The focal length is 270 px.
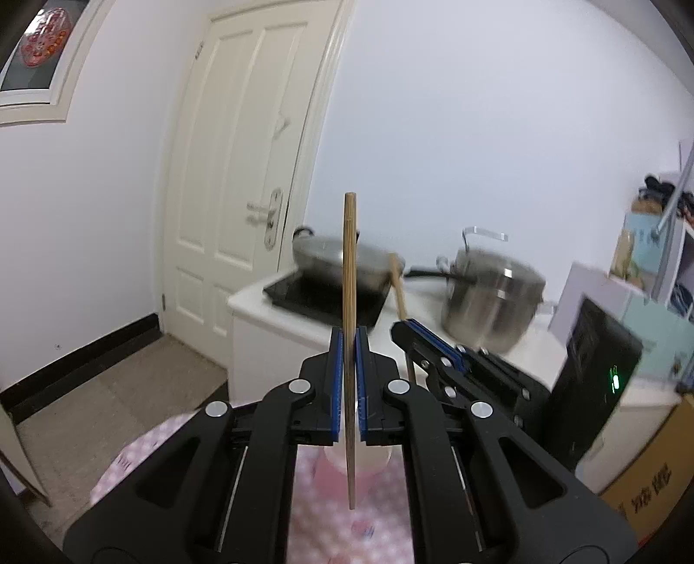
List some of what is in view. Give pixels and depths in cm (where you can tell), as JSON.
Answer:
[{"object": "steel pot", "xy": [495, 303], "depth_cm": 56.3}, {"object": "pale pink cup", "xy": [372, 460]}, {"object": "white counter", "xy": [303, 321], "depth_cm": 60.8}, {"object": "pink checked tablecloth", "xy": [129, 468]}, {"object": "white door", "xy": [243, 173], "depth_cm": 105.3}, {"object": "wooden chopstick", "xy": [349, 269], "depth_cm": 11.4}]

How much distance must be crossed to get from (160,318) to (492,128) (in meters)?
2.05

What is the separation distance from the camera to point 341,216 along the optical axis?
0.98 m

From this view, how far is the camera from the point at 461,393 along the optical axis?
0.424 feet

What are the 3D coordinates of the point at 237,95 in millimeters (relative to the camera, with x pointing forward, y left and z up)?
(980, 518, 801)

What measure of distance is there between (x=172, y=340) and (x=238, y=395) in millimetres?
1120

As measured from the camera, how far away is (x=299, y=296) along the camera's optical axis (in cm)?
63.5

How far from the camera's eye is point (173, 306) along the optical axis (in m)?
1.38

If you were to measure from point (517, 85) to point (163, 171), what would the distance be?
1.74 metres

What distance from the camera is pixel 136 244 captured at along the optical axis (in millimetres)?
1179

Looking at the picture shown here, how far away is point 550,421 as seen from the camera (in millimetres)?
87

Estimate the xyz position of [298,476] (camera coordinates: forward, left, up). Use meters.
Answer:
(0.291, 0.071, -0.295)

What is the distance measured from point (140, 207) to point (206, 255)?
0.53 meters

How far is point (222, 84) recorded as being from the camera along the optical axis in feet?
3.23

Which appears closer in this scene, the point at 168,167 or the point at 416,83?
the point at 416,83

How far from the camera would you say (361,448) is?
9.37 inches

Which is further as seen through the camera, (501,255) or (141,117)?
(141,117)

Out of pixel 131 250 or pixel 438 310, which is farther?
pixel 131 250
